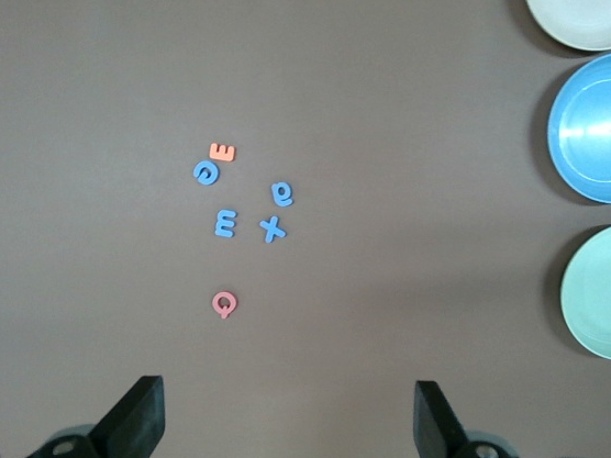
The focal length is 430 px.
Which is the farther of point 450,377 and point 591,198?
point 450,377

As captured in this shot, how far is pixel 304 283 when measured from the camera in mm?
606

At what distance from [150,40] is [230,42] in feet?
0.354

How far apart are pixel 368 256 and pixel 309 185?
13.1 cm

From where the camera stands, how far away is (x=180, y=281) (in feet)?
2.000

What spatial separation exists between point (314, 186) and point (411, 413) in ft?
1.196

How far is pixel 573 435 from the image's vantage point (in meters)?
0.618

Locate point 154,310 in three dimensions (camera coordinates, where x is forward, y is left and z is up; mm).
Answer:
(614, 217, -117)

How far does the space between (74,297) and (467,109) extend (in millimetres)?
614

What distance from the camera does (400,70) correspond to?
0.578m

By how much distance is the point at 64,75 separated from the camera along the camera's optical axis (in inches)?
23.11

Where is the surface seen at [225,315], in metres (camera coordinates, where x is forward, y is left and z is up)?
(0.605, 0.113, -0.124)

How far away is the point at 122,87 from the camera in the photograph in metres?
0.587

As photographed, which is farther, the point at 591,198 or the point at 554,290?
the point at 554,290

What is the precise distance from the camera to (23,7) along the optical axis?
1.903ft

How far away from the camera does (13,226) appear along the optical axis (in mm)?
607

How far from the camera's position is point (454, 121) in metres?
0.582

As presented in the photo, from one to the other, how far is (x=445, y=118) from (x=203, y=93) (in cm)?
33.2

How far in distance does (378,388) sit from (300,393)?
11.5 cm

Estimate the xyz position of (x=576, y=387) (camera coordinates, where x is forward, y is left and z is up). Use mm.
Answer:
(611, -403, -235)
